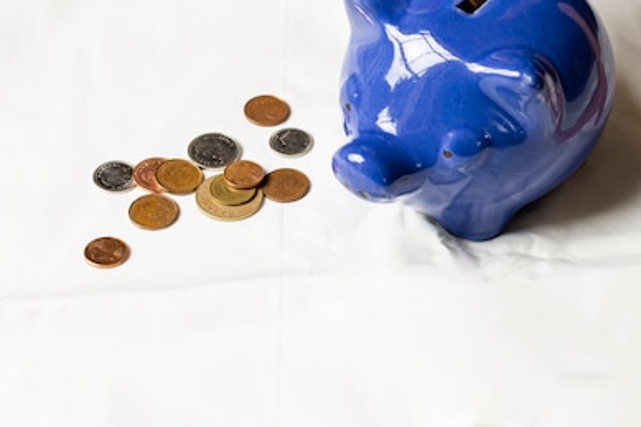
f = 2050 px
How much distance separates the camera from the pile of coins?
The camera is 30.6 in from the pile of coins.
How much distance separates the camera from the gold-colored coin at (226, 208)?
The camera is 30.3 in from the gold-colored coin at (226, 208).
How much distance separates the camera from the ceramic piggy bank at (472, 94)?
The camera is 27.8 in from the ceramic piggy bank at (472, 94).
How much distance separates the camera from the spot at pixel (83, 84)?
The camera is 32.4 in from the spot at pixel (83, 84).
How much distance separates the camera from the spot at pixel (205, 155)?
The camera is 31.2 in from the spot at pixel (205, 155).
